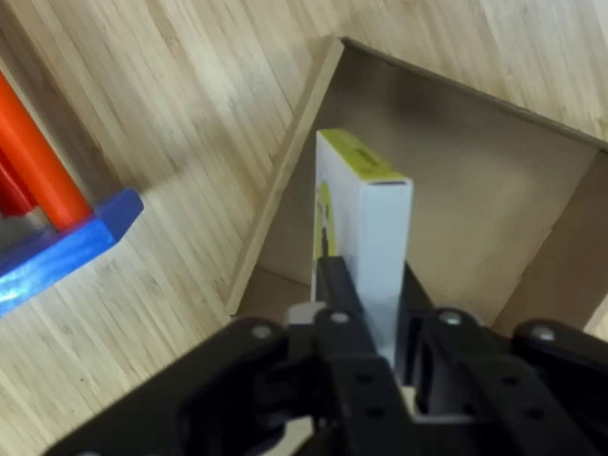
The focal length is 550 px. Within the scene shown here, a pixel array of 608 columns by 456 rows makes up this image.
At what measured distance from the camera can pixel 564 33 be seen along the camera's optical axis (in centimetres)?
30.7

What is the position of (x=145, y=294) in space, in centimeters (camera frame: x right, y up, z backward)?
(-10.4, -4.4, -35.4)

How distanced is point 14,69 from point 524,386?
31.0cm

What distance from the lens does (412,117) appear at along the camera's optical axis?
31.8 cm

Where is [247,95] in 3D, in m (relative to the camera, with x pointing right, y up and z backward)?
(-0.032, 0.075, -0.312)

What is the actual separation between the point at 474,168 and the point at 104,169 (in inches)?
8.62

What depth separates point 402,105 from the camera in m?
0.316

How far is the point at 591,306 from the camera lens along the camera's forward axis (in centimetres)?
28.3

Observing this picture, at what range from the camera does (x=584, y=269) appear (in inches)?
11.79

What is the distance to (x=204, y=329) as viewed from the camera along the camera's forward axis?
1.195 feet

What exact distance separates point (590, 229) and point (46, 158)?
11.20 inches

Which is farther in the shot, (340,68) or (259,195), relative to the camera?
(259,195)

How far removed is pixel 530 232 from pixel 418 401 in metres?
0.240

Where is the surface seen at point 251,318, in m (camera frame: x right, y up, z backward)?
(-0.012, -0.020, -0.123)

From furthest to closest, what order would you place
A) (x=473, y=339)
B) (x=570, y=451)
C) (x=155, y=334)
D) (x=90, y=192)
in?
(x=155, y=334) > (x=90, y=192) > (x=473, y=339) > (x=570, y=451)

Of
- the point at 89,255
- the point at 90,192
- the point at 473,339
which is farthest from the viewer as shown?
the point at 90,192

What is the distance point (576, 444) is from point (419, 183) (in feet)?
0.845

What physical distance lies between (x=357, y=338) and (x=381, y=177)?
0.132ft

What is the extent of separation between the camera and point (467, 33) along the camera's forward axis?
1.002ft

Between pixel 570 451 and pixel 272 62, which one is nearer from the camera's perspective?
pixel 570 451

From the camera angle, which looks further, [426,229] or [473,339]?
[426,229]

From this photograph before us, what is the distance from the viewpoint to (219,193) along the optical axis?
33.2 centimetres

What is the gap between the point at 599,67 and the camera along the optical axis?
1.030 feet
